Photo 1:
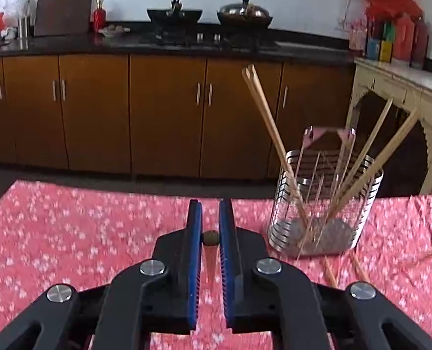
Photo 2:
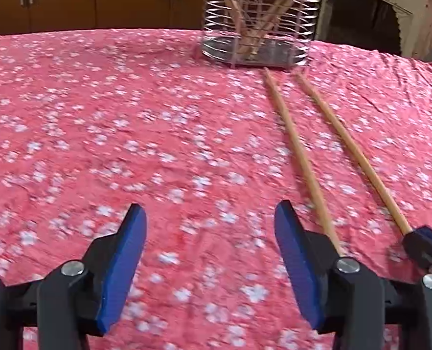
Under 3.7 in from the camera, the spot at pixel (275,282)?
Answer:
no
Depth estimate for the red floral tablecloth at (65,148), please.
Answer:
8.7 in
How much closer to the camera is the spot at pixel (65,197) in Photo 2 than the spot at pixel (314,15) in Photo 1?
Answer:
62.0 in
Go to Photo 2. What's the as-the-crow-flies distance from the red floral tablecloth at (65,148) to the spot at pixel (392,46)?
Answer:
56.1 in
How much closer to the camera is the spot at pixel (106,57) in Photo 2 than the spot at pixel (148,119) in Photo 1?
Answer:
44.7 in
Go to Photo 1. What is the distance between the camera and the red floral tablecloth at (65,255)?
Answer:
14.4 in
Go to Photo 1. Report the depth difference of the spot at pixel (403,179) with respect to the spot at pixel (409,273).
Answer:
34.6 in
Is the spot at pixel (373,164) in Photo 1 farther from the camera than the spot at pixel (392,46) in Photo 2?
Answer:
no
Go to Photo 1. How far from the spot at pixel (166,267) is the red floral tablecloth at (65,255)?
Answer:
14.0 in
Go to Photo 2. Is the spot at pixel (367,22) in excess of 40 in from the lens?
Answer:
yes
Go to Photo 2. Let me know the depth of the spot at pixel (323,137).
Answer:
10.5 in
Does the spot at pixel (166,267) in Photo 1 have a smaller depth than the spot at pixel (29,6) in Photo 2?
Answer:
yes
